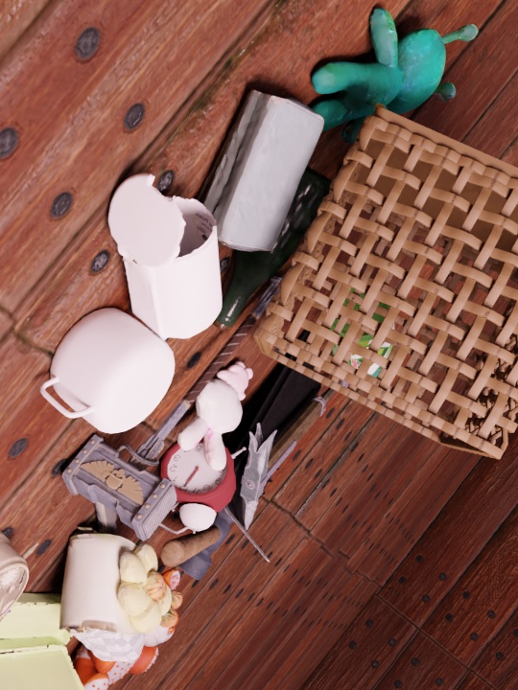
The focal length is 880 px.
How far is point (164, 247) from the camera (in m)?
0.654
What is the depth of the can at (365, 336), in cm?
114.1
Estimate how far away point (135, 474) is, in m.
0.867
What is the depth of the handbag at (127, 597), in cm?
97.0
